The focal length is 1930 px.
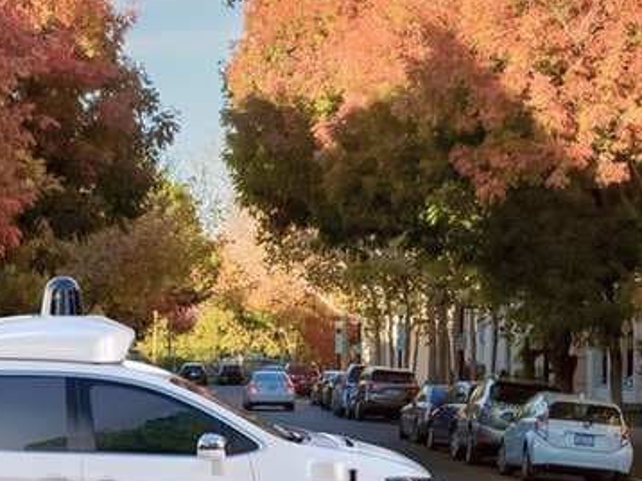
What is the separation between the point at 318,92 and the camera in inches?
1554

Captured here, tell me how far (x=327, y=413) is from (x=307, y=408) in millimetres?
5957

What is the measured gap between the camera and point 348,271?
69590mm

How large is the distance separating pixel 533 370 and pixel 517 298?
58.9 ft

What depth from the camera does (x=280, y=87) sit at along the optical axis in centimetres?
4151

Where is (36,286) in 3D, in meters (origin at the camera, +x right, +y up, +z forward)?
(-4.09, -0.66, 27.62)

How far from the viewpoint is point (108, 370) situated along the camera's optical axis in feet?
38.1

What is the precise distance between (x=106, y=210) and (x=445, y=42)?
21.8ft

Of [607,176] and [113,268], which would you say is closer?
[607,176]

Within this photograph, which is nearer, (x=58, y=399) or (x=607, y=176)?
(x=58, y=399)

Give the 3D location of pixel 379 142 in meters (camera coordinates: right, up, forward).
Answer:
(1.01, 1.71, 33.78)

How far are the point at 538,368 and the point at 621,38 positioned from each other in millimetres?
46936

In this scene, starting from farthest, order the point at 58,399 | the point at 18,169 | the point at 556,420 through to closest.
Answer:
the point at 556,420
the point at 18,169
the point at 58,399

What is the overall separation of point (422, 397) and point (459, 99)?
16103 mm

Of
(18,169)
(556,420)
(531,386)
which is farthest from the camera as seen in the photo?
(531,386)

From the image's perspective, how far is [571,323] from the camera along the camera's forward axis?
34187 mm

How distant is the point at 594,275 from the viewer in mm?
32987

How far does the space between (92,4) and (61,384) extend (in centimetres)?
2173

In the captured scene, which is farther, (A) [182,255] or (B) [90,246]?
(A) [182,255]

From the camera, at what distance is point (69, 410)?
11543mm

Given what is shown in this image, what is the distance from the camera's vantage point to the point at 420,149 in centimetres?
3297

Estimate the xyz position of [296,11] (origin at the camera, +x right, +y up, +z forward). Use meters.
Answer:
(-0.53, 5.01, 42.30)

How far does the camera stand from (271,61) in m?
42.5
